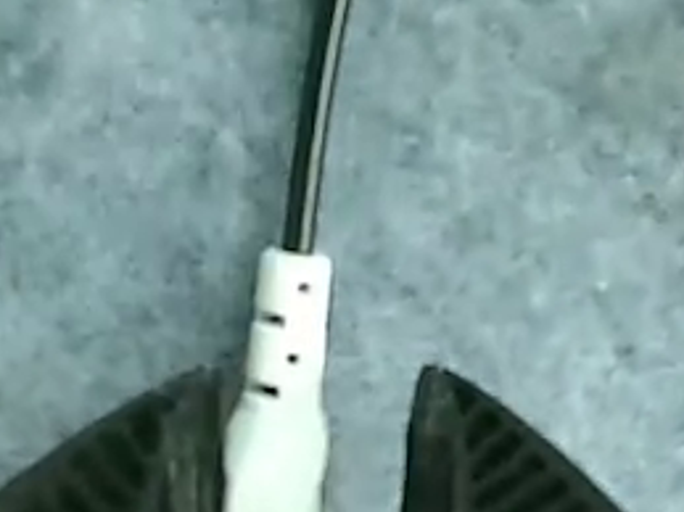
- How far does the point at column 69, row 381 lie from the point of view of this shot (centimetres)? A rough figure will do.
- 13 cm.
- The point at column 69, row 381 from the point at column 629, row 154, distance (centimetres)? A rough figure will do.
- 7 cm.
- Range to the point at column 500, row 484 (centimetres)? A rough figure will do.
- 11 cm.
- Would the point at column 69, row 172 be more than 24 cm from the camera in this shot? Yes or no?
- No.
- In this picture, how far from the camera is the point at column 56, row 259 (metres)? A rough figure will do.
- 0.13 m.
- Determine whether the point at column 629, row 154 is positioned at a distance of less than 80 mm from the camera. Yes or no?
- No.
